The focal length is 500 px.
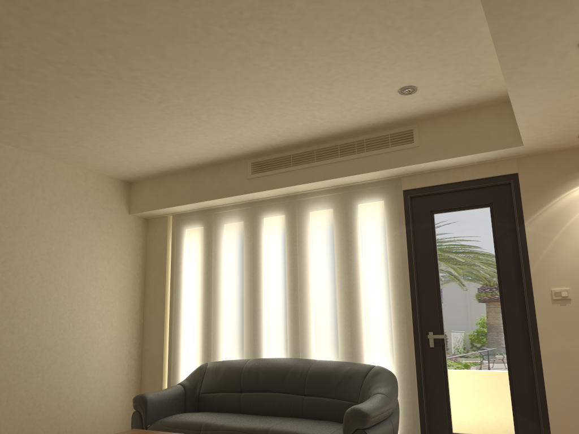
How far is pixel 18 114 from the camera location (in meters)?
4.20

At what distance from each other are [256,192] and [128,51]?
7.43 ft

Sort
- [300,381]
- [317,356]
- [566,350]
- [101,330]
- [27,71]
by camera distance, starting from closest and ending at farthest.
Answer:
[27,71] < [566,350] < [300,381] < [317,356] < [101,330]

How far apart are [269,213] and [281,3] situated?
288 centimetres

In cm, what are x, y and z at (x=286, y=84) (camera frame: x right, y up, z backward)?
(-2, 100, -377)

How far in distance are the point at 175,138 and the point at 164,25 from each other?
1.84m

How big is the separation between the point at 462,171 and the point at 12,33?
3637 mm

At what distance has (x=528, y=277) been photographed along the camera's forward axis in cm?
413

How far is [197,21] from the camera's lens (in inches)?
117

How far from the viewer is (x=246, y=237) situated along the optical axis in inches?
219

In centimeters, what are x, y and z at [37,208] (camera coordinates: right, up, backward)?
(-255, 8, -505)

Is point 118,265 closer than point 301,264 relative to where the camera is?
No

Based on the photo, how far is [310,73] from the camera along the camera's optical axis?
3.62 meters

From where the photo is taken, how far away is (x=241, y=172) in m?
5.39

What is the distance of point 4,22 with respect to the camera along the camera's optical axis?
2.94 meters

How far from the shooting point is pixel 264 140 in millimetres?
4890

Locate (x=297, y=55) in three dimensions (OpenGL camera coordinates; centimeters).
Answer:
(6, 109, -338)

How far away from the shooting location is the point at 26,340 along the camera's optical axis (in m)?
4.78

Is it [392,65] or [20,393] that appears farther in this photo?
[20,393]

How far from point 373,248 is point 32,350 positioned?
3424mm

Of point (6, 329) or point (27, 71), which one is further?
point (6, 329)

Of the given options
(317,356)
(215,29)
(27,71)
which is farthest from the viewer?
(317,356)

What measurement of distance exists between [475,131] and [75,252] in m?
4.19
